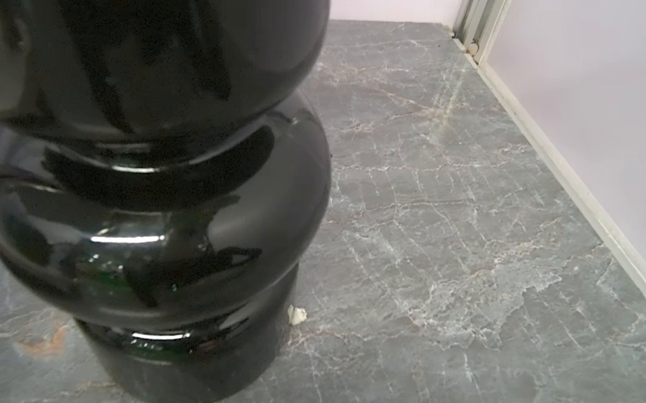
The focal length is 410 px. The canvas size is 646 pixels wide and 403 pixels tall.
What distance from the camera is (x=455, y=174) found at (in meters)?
0.284

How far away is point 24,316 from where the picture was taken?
0.181 m

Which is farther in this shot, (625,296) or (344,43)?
(344,43)

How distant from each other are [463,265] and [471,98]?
170 mm

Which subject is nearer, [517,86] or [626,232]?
[626,232]

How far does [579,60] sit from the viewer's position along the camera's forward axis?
0.344 m

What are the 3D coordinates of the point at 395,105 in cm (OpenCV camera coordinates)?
(5.7, -7.1, 33.0)

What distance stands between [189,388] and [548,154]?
28.8 cm

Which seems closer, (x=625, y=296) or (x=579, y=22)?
(x=625, y=296)

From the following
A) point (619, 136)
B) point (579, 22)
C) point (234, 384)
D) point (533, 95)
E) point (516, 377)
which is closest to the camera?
point (234, 384)

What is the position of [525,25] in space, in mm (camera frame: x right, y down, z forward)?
(194, -158, 405)

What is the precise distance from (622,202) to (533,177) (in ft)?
0.226

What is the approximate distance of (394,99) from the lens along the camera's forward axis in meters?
0.335

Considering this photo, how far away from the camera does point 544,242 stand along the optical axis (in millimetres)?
254

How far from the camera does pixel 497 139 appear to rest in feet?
1.039

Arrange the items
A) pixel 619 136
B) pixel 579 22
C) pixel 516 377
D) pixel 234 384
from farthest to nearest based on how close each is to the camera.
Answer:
pixel 579 22 > pixel 619 136 > pixel 516 377 > pixel 234 384

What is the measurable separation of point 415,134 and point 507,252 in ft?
0.347

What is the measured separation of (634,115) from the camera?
0.981 ft

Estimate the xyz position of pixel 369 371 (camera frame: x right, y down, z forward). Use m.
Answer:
(0.021, 0.072, 0.187)

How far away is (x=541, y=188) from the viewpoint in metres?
0.286

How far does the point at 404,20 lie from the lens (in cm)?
44.2

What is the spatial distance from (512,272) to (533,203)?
0.205 feet

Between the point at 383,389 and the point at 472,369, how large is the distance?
45mm
